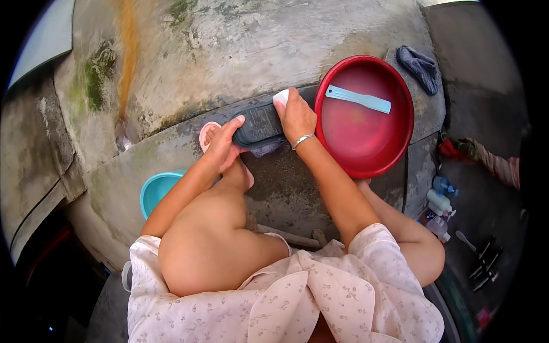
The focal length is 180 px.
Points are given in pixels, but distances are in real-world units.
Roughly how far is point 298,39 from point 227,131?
0.429 meters

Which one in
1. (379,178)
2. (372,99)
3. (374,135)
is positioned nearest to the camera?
(372,99)

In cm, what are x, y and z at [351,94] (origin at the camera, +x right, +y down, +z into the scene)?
(25.9, -22.7, 45.8)

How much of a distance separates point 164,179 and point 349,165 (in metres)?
0.647

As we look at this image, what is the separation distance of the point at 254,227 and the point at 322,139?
34.6 cm

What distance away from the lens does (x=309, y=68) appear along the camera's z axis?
1.697ft

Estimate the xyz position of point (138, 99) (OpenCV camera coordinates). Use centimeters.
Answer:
(-54.5, -29.5, 56.3)

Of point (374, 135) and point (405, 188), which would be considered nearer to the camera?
point (374, 135)

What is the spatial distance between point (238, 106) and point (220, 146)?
0.241 m

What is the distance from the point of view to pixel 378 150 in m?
0.509

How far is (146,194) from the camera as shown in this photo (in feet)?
1.672

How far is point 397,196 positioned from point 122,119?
1.409 m

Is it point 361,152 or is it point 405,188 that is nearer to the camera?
point 361,152

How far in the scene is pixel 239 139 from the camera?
1.230ft

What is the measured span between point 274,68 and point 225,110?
21.6 centimetres

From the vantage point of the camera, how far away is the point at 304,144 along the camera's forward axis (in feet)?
1.171

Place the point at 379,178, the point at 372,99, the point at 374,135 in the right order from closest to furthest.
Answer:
the point at 372,99, the point at 374,135, the point at 379,178

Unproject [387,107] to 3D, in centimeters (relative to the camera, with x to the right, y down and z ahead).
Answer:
(40.9, -20.7, 46.9)

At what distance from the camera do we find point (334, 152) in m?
0.528

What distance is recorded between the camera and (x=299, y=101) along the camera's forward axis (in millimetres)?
378

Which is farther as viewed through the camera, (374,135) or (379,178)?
(379,178)

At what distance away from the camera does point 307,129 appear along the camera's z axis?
1.231ft

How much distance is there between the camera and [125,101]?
56.9 centimetres
